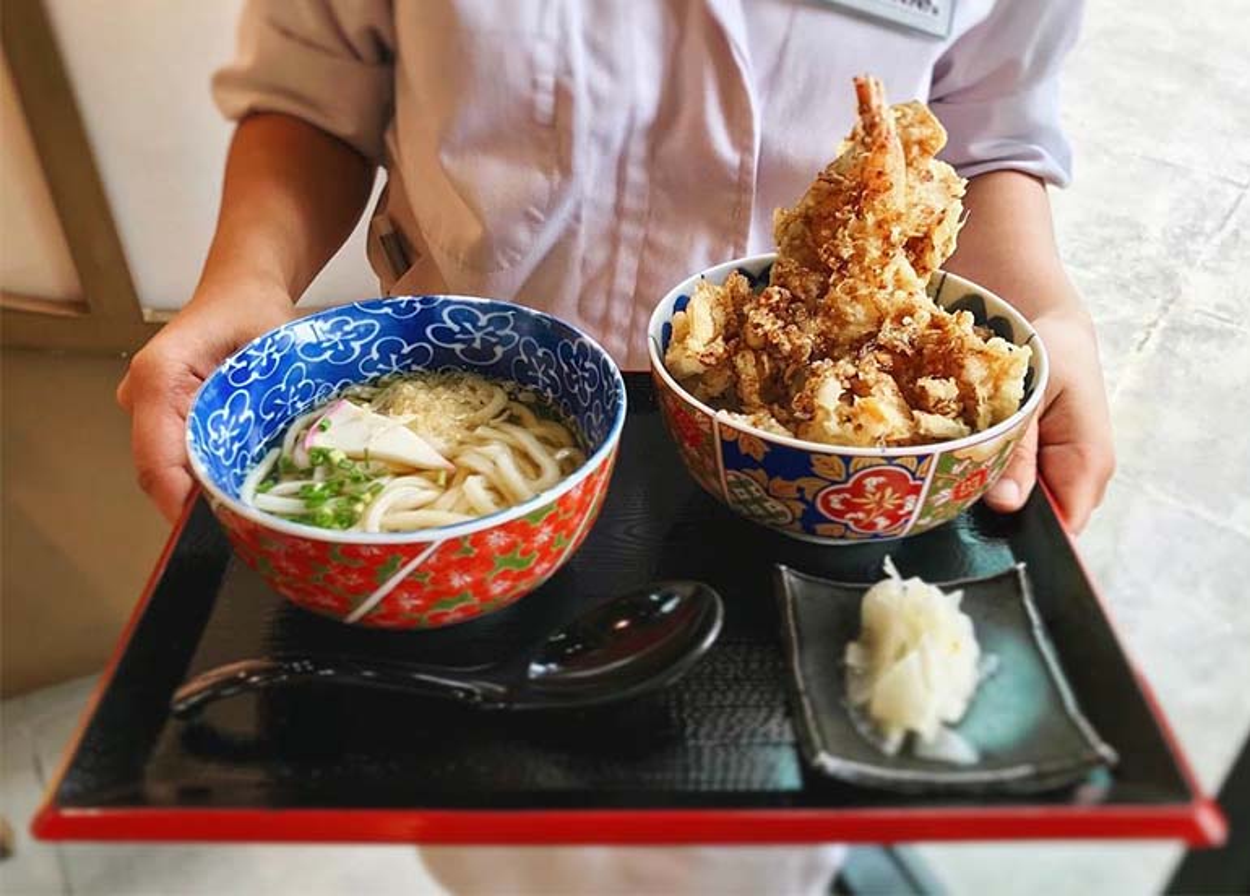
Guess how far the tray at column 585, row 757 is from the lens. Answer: 50.7 cm
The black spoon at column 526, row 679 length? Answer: 19.5 cm
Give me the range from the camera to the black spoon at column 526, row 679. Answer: 53.1 cm
